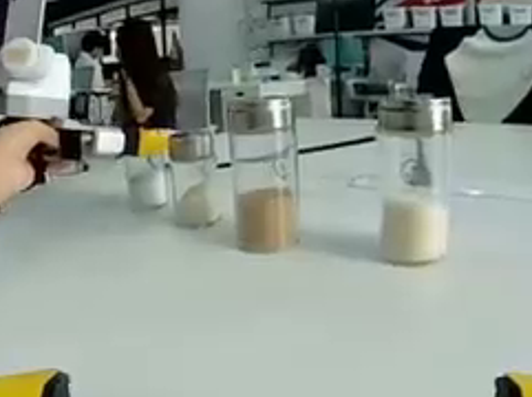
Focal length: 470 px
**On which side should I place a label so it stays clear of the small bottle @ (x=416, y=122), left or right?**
Left

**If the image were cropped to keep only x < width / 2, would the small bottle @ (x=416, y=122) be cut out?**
Yes

